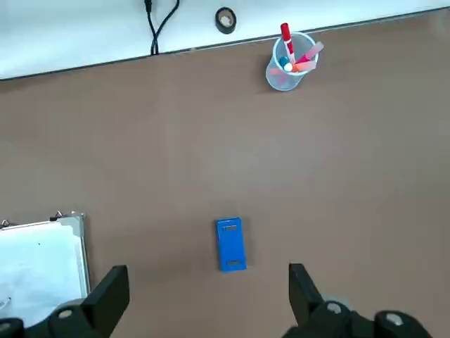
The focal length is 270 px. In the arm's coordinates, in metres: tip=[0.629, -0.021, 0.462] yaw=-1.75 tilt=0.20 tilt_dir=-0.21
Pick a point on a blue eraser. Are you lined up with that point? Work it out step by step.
Blue eraser: at (230, 236)
Spot straight below the gripper: (221, 211)
Gap right in the image ~ 0.017 m
Gap up in the image ~ -0.050 m
Image right, in the arm's axes = (cos(yaw), sin(yaw)) = (cos(-1.75), sin(-1.75)) = (-0.178, -0.984)
Image up, in the arm's axes = (-sin(yaw), cos(yaw)) = (0.984, -0.178)
Move = gap right * image right + gap up * image up = 0.017 * (-0.178, -0.984) + (-0.050) * (0.984, -0.178) = (-0.052, -0.008) m
New position = tip + move = (0.629, -0.021) + (-0.052, -0.008) = (0.577, -0.029) m
Length of the move = sqrt((-0.052)**2 + (-0.008)**2) = 0.053 m
Lined up (within 0.02 m)? 0.053 >= 0.02, so no
